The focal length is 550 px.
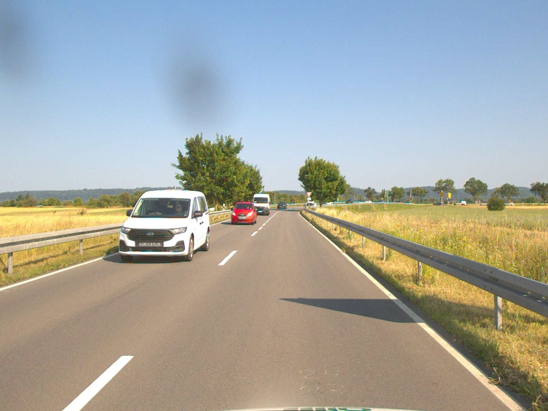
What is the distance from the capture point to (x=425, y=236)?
687 inches

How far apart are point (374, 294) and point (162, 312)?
11.8ft

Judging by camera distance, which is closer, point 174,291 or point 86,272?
point 174,291

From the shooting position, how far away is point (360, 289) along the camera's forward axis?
986 cm

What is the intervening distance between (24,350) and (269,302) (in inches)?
146

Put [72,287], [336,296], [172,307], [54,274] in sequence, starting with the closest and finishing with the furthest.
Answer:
[172,307]
[336,296]
[72,287]
[54,274]

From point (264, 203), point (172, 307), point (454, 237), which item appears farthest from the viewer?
point (264, 203)

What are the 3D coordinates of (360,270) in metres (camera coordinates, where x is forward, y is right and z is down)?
(12.51, 1.98, 1.41)

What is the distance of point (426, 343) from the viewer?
20.3ft

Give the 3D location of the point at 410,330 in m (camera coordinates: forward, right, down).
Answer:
(6.68, 1.67, 1.45)

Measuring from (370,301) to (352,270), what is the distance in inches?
153

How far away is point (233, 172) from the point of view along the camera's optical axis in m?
68.9

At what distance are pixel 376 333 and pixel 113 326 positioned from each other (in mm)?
3201

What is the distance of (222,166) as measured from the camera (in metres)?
67.3

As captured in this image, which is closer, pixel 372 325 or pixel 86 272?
pixel 372 325

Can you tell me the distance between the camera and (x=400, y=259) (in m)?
15.5

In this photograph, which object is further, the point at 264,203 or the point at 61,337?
the point at 264,203

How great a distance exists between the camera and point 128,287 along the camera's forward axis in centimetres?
998

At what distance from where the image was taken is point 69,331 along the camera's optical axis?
6.71 m

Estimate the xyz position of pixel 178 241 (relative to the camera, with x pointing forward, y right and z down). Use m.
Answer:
(14.68, -2.50, 0.90)

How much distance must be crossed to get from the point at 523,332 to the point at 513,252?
682cm

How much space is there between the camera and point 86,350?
232 inches

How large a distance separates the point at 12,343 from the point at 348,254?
11.4m
